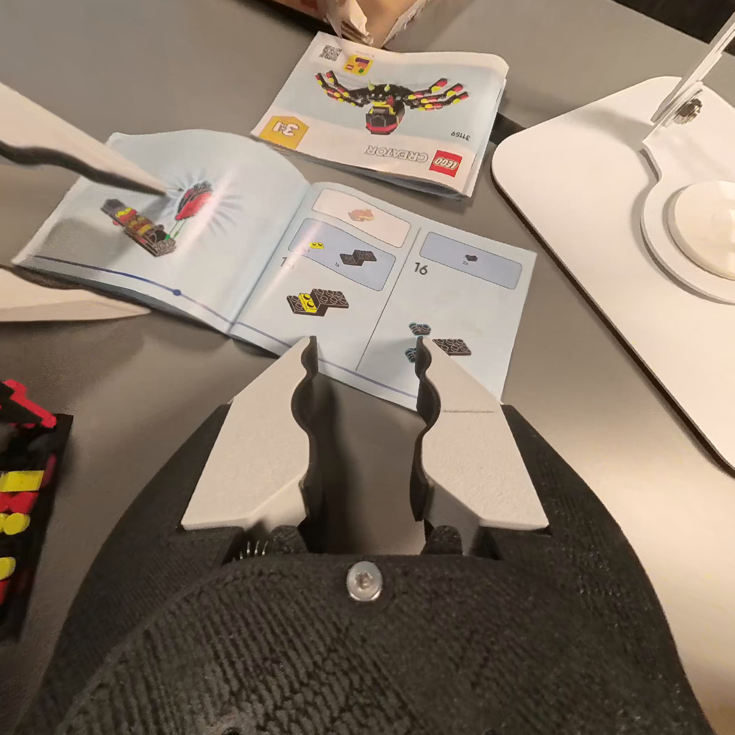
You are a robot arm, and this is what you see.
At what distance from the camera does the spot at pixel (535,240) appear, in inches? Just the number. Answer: 6.8
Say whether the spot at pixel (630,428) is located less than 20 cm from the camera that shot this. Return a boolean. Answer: True
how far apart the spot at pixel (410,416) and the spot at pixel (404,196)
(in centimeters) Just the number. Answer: 13.0
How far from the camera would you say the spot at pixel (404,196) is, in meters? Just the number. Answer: 0.182
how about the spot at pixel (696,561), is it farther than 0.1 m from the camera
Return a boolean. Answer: True
